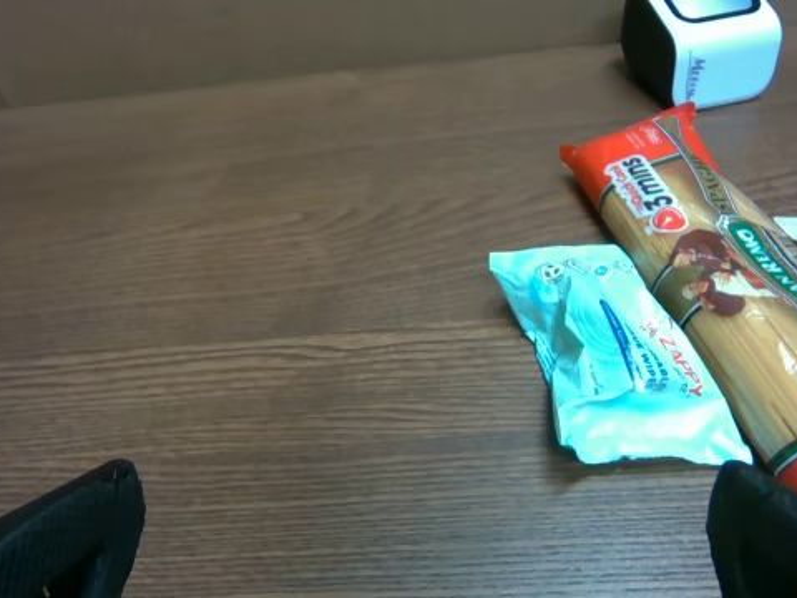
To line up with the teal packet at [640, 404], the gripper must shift right.
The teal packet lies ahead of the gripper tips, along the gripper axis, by 12.0 cm.
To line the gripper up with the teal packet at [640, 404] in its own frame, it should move 9.8 cm right and 7.1 cm down.
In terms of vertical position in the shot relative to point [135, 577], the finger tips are further up.
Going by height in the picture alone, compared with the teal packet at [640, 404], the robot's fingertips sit lower.
